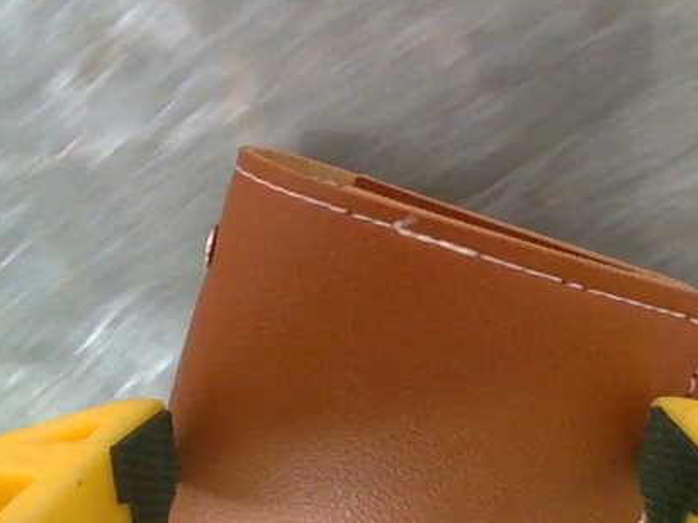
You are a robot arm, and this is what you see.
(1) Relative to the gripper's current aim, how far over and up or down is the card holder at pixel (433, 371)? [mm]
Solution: Right 3 mm / up 9 mm.
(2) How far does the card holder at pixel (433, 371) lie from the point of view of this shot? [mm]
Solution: 91 mm.
